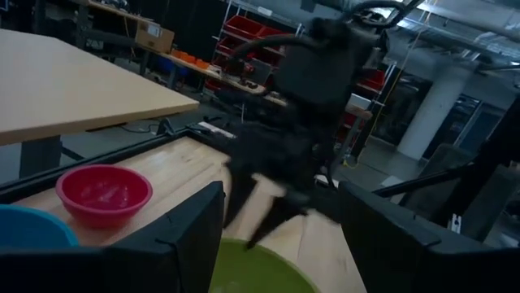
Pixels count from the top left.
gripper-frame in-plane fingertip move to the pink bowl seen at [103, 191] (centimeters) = 25.7 to the left; 14.5 down
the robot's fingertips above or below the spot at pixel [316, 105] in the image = below
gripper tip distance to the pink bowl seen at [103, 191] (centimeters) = 39.4
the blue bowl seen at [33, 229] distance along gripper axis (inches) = 5.1
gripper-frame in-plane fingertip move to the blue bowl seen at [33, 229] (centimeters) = 24.8 to the left; 11.6 down
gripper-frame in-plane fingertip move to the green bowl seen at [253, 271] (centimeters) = 2.0 to the left; 19.2 down
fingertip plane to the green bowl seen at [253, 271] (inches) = 6.0
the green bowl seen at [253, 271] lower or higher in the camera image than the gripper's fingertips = lower
